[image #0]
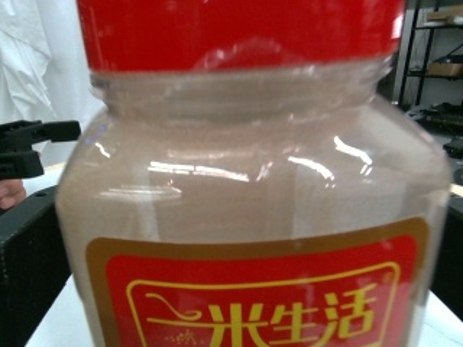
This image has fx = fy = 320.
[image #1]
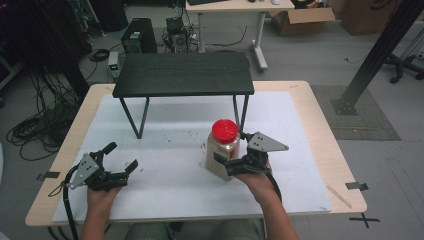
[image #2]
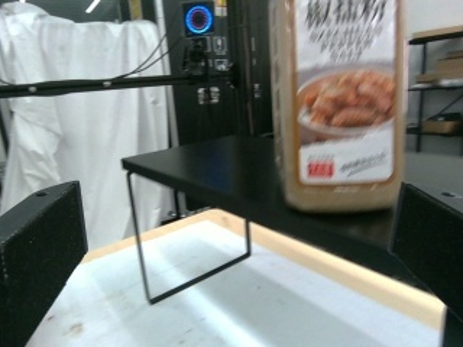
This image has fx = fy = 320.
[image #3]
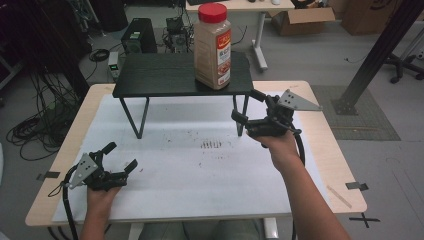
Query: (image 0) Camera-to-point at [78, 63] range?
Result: 5.3 ft
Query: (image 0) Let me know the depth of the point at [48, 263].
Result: 0.2 ft
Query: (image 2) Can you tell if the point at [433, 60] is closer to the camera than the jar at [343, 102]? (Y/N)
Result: N
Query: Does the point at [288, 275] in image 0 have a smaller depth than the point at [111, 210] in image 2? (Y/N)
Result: Y
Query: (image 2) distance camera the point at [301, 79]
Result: 0.6 ft
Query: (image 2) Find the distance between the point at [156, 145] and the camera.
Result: 6.3 ft
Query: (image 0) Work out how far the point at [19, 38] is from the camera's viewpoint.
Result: 4.5 ft
